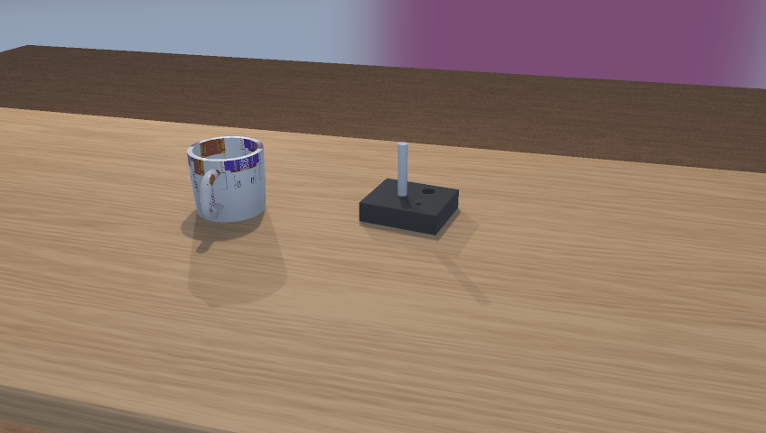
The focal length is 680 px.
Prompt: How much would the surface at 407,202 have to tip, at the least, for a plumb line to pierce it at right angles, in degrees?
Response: 0

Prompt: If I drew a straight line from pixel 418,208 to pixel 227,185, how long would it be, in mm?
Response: 175

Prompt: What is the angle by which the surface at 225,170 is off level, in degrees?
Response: 90

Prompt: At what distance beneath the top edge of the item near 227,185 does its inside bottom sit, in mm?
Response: 59

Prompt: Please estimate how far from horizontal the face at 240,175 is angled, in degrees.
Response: 89

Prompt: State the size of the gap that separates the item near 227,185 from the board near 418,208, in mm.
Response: 95

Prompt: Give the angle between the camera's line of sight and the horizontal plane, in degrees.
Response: 25

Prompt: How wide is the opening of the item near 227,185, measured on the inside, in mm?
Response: 61

